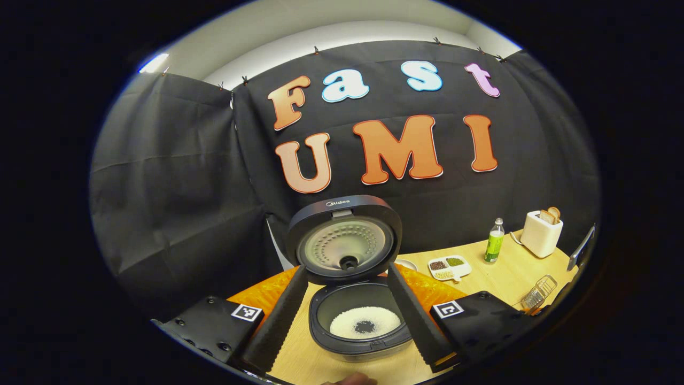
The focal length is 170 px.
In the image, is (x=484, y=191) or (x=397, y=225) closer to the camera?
(x=397, y=225)

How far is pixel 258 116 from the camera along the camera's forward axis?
862 millimetres

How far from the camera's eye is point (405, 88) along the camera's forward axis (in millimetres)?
593

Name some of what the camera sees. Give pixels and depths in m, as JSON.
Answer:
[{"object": "rice cooker", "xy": [350, 278], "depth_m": 0.373}]

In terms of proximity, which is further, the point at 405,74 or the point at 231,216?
the point at 231,216

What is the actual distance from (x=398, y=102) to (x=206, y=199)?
1.006m

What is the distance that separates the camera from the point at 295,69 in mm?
729

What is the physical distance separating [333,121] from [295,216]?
616 millimetres

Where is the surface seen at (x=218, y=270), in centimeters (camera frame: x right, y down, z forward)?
(-56.3, 39.4, 55.5)

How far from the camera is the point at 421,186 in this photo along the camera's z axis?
0.652 meters

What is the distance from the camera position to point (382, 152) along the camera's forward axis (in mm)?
681

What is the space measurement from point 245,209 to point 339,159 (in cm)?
60.7

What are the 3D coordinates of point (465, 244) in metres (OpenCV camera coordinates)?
(0.563, 0.258, 0.601)

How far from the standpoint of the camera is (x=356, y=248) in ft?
1.148

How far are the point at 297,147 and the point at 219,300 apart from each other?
845 millimetres

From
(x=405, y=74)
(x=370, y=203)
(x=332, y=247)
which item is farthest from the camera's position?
(x=405, y=74)

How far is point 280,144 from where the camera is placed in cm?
84.7

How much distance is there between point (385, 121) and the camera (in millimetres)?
651
